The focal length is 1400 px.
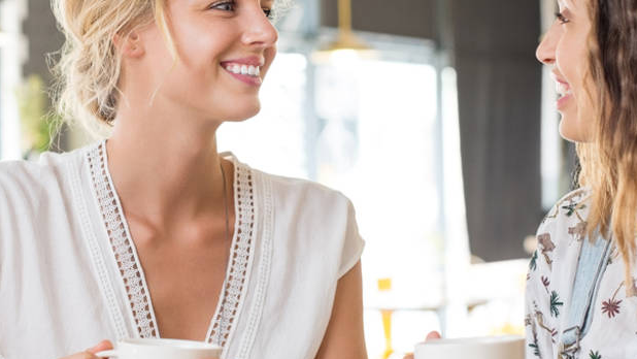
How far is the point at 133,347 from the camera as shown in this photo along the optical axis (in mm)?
1324

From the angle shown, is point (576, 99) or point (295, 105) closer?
point (576, 99)

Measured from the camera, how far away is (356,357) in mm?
2089

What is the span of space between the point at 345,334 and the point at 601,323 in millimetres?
491

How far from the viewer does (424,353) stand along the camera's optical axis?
1.22m

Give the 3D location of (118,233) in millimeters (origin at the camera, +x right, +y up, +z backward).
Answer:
(-293, -79, -2064)

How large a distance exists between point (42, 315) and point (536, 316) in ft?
2.30

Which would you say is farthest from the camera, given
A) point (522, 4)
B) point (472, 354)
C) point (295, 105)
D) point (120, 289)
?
point (522, 4)

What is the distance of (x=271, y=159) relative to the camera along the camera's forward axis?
9974mm

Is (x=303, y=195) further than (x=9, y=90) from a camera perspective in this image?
No

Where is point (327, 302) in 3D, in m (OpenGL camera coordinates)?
(0.01, -0.18, -2.08)

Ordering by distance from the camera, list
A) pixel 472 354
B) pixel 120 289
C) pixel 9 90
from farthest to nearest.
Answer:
pixel 9 90 > pixel 120 289 > pixel 472 354

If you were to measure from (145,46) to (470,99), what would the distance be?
10148mm

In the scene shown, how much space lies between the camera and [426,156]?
11.7 m

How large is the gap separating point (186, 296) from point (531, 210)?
11.0 meters

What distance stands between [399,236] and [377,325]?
1.71 metres

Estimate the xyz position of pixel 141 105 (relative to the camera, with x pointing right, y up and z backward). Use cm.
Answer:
(-27, 11, -212)

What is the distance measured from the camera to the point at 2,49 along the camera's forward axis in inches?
336

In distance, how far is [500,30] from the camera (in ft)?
40.9

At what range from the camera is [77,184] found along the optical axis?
211 cm

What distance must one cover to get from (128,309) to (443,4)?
9995 millimetres

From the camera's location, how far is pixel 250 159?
9.78 m

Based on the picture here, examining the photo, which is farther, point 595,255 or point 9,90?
point 9,90
